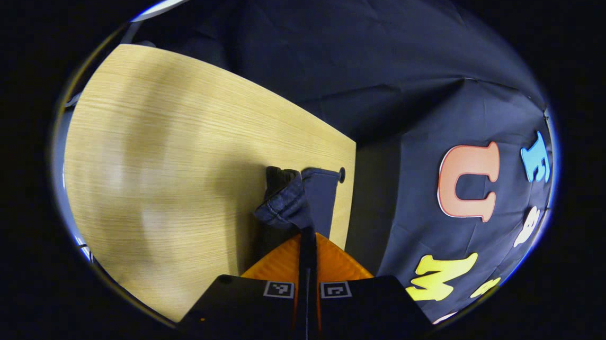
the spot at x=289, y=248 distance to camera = 0.111 meters
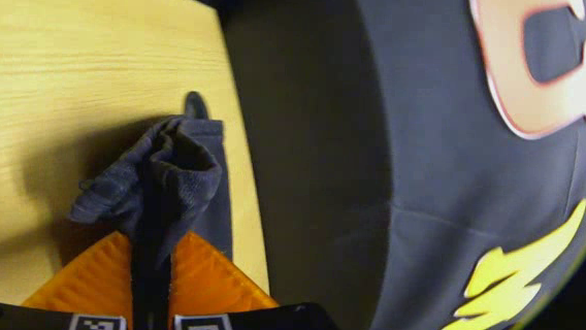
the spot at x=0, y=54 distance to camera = 0.103 meters
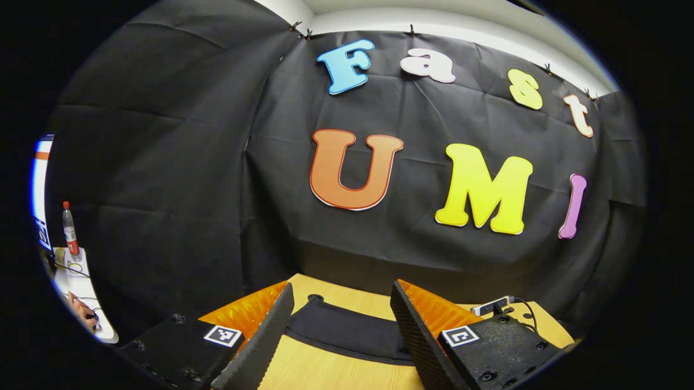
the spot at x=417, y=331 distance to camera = 0.077 meters
